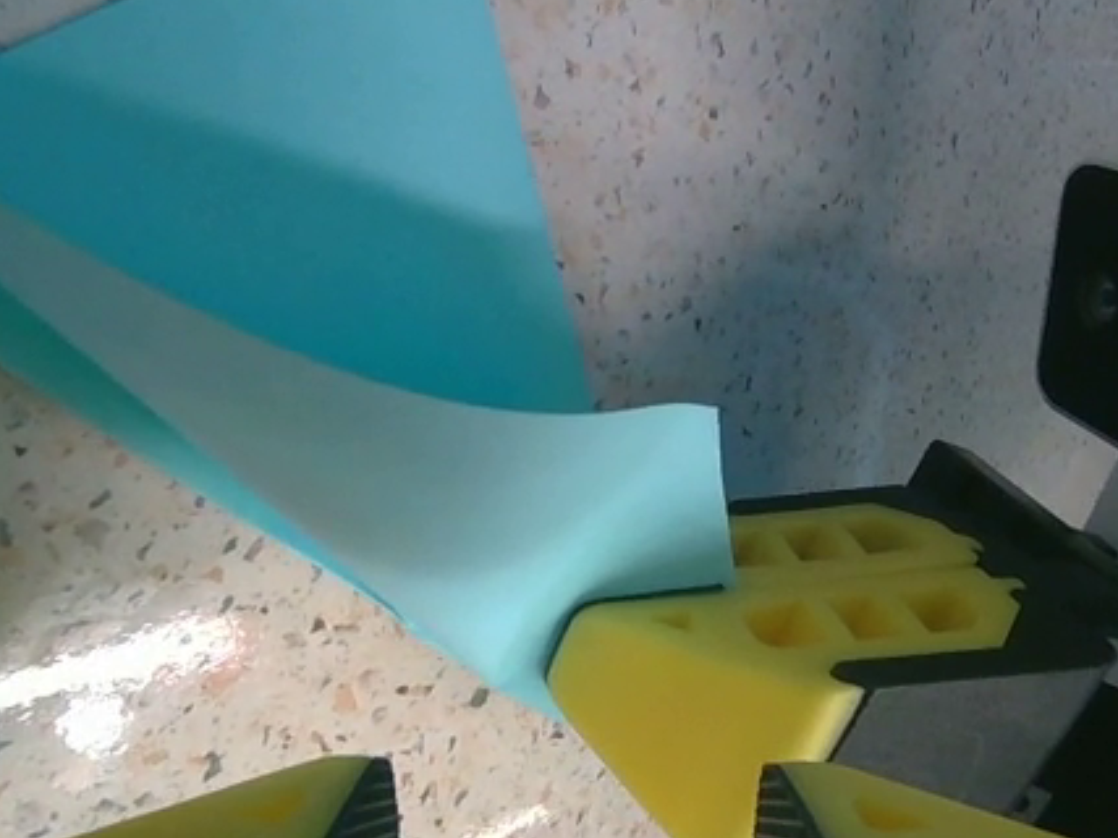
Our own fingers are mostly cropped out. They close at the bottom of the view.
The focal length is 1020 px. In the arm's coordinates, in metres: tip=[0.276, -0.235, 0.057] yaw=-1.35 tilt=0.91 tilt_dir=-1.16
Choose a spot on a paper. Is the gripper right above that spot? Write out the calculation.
Paper: at (490, 519)
Spot straight below the gripper: (265, 639)
Error right in the image ≈ 0.024 m
Error up in the image ≈ 0.011 m
Image right, in the arm's axes = (cos(yaw), sin(yaw)) = (cos(-1.35), sin(-1.35)) = (0.219, -0.976)
Image up, in the arm's axes = (-sin(yaw), cos(yaw)) = (0.976, 0.219)
Move = error right × image right + error up × image up = 0.024 × (0.219, -0.976) + 0.011 × (0.976, 0.219) = (0.016, -0.021) m
New position = tip + move = (0.276, -0.235) + (0.016, -0.021) = (0.292, -0.256) m
Distance to move = √(0.016² + (-0.021)²) = 0.026 m
Lined up (within 0.02 m)? 0.026 ≥ 0.02, so no
